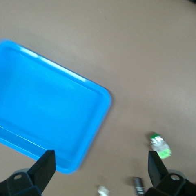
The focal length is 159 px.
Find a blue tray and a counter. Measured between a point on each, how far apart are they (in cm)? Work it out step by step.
Blue tray: pixel (40, 110), depth ≈ 44.6 cm
Counter: pixel (175, 61), depth ≈ 42.1 cm
Gap across the image ≈ 39.3 cm
Depth gap = 44.6 − 42.1 = 2.5 cm
Total distance = √(gap across the image² + depth gap²) = √(39.3² + 2.5²) = 39.4 cm
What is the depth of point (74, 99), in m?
0.440
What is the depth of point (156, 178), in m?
0.122
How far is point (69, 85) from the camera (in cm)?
43.6
